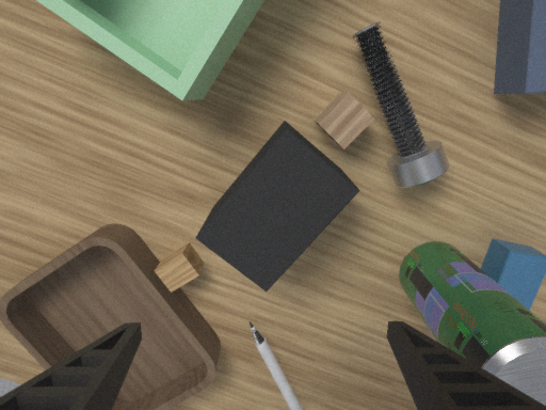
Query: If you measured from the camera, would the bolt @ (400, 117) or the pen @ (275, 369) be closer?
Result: The bolt, it seems.
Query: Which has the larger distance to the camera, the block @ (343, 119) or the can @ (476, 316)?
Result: Looks like the block.
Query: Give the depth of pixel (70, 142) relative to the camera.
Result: Estimated at 11.5 inches.
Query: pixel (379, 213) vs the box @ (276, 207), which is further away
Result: The farther one is pixel (379, 213).
